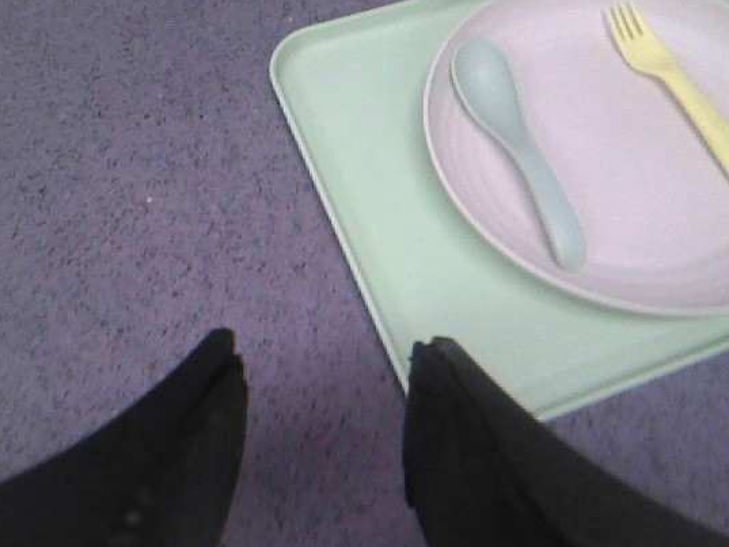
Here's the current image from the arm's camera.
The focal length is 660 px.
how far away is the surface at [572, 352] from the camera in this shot Its depth is about 33.3 centimeters.
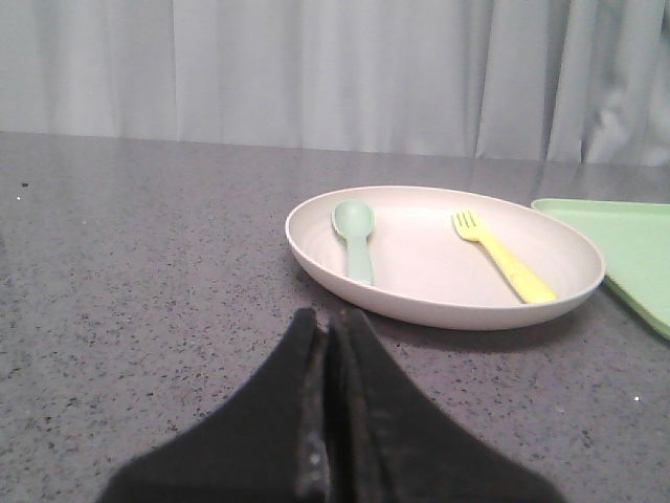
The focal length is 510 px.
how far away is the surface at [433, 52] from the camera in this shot Its depth is about 72.1 centimeters.
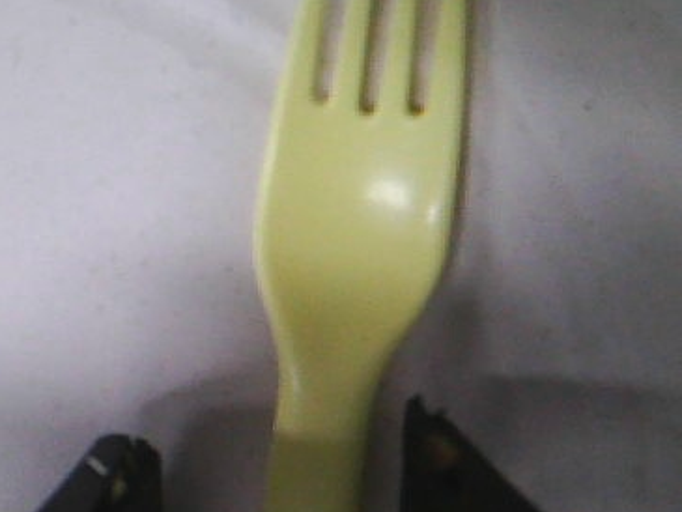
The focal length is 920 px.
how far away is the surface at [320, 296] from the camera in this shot Its depth is about 11.6 centimeters.
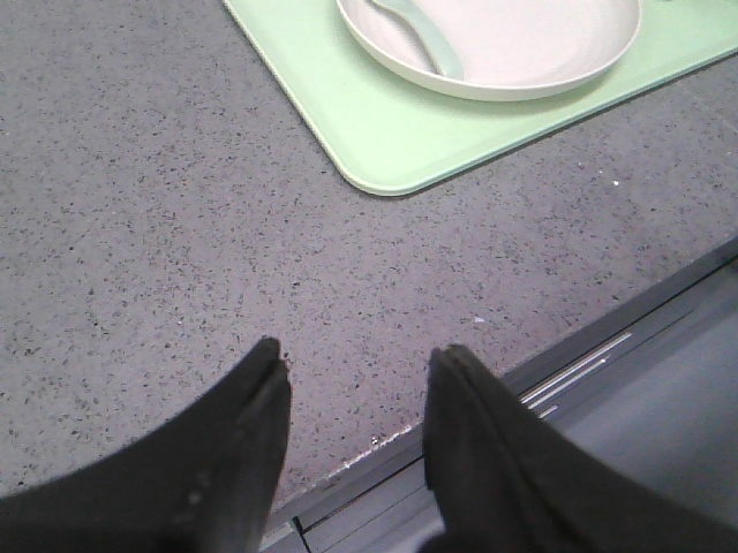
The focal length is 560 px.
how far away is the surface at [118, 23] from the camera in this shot Its depth is about 42.7 centimeters.
